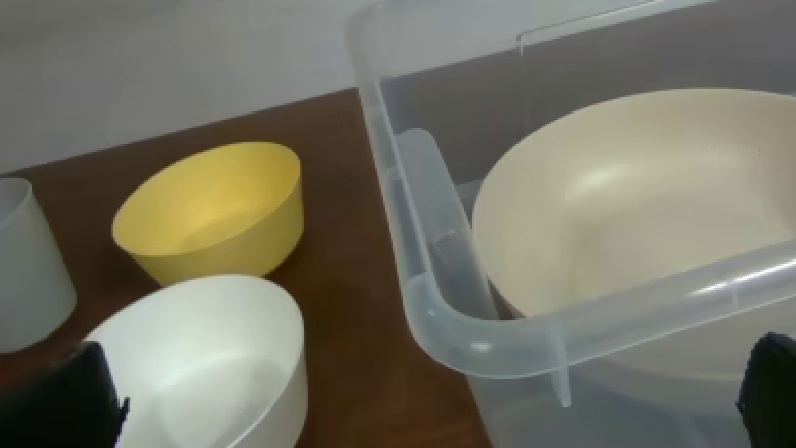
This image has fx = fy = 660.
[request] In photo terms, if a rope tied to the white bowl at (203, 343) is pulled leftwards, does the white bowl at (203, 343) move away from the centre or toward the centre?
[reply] away from the centre
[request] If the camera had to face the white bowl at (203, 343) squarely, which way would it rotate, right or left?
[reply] left
